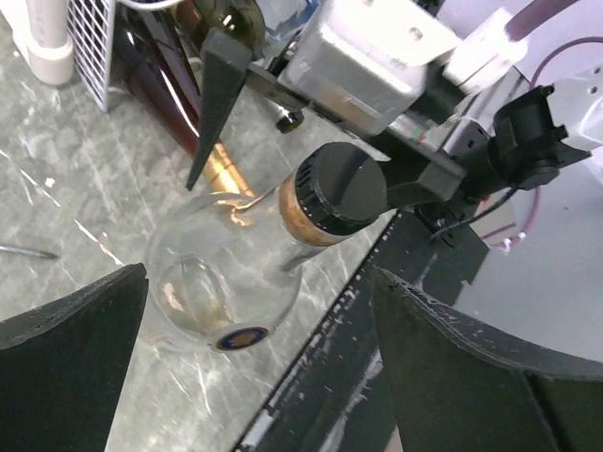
- If the brown bottle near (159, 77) stays put, which way does the black cap near (340, 181) go to reach it, right or left?
- left
- In the image, to move the brown bottle to the black cap near (340, 181), is the direction down or up?
- down
- When the brown bottle is moved over to the black cap near (340, 181), does it end up farther from the camera or closer to it?
- closer
- Would the black cap near (340, 181) be narrow enough to fit between fingers spread 0.01 meters apart? Answer yes or no.
- no
